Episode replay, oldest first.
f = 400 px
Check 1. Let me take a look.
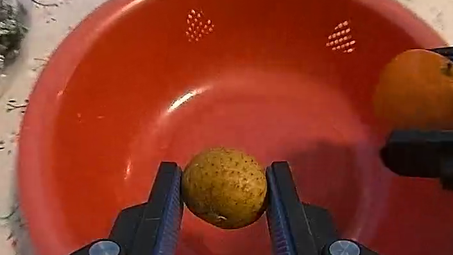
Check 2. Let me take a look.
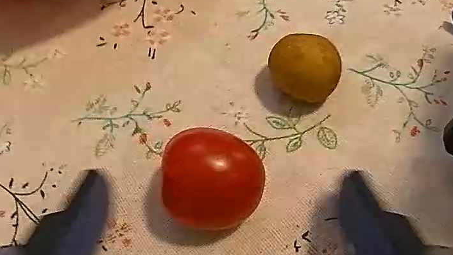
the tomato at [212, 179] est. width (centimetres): 3.1
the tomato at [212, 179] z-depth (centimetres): 10.7
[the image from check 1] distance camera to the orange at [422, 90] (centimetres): 13.1
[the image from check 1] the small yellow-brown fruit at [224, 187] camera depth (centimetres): 11.1
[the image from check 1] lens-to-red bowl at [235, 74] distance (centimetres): 22.4
